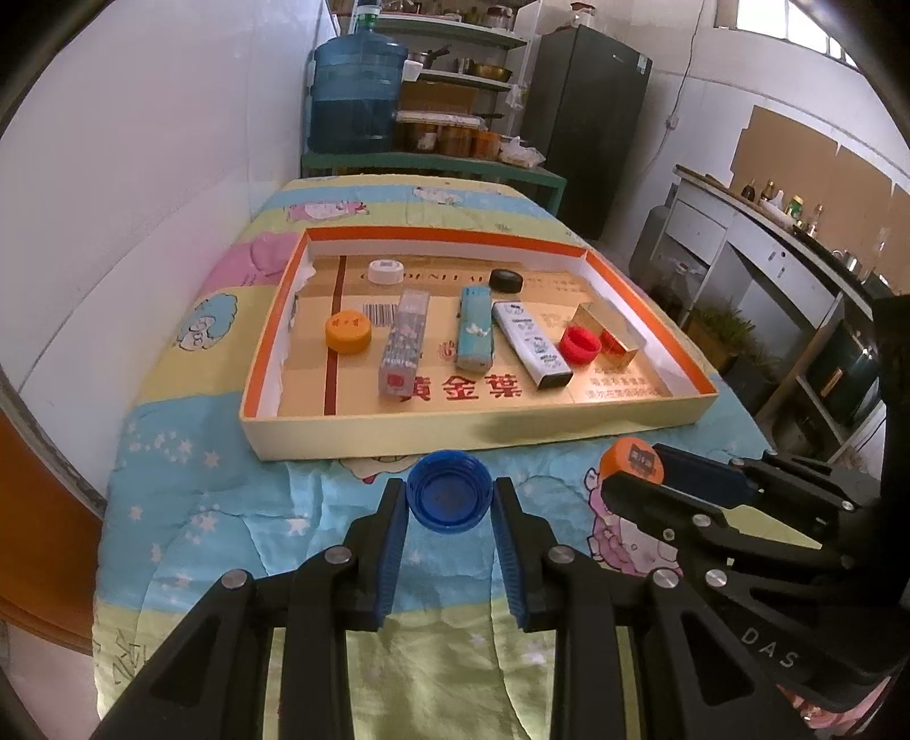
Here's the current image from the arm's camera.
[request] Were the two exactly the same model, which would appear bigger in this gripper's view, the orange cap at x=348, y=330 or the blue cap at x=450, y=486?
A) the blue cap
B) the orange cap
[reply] A
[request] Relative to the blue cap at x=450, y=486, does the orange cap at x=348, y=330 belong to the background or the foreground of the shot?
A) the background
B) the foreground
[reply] A
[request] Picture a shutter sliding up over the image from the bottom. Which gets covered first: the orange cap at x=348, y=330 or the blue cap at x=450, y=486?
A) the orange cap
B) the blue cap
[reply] B
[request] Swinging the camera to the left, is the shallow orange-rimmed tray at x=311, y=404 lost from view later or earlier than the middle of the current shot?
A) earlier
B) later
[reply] B
